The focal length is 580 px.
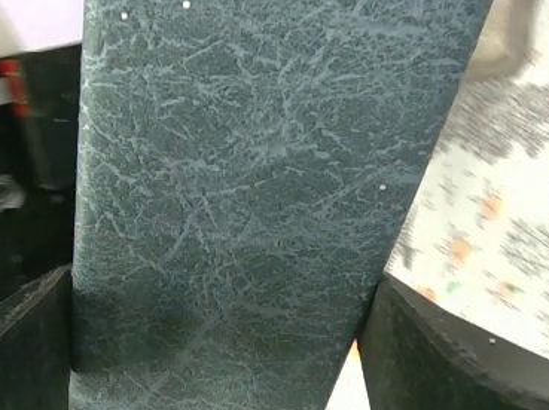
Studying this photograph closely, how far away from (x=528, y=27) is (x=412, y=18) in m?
0.34

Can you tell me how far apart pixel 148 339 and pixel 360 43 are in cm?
7.8

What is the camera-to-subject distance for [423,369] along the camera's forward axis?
0.10m

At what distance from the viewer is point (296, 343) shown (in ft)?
0.44

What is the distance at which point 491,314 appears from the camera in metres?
0.38

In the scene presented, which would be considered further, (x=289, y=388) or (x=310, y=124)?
(x=289, y=388)

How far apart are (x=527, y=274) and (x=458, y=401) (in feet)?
1.01

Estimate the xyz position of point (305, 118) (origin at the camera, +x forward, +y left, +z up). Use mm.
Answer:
(110, -6, 16)

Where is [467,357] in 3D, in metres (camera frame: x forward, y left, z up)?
(0.088, -0.028, -0.022)

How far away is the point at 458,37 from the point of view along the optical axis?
0.10m

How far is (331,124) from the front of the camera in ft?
0.36

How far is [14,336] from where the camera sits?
0.321ft

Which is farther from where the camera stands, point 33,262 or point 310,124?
point 33,262

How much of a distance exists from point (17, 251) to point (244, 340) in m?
0.11

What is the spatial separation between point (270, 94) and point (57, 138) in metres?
0.13

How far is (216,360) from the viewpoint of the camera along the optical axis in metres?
0.14

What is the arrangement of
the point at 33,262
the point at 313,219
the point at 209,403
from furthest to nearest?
the point at 33,262, the point at 209,403, the point at 313,219

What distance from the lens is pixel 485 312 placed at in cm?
37.8

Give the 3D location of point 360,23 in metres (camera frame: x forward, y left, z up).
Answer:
(0.101, -0.015, 0.031)

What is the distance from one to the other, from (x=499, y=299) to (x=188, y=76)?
0.32 metres

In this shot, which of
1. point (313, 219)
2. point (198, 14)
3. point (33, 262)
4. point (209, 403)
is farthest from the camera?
point (33, 262)

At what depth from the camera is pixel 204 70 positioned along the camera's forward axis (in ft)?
0.34

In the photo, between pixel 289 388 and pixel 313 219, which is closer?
pixel 313 219
